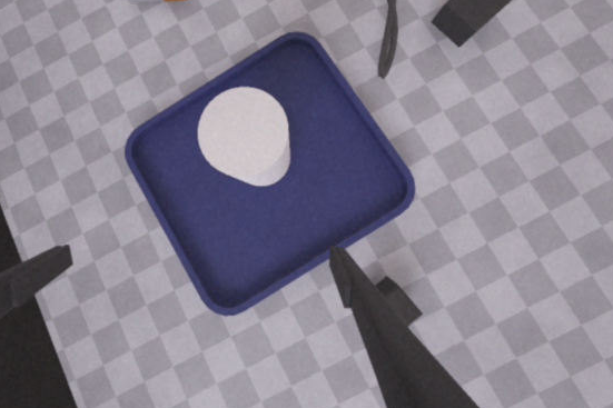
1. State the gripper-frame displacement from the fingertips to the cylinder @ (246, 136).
1 centimetre right; 4 centimetres up; 4 centimetres forward
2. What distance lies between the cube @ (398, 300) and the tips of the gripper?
around 14 centimetres
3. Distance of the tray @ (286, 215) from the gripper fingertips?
around 11 centimetres
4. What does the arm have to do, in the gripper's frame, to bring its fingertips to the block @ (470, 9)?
17 centimetres right; 12 centimetres up; 12 centimetres forward
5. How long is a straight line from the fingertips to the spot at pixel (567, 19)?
around 31 centimetres
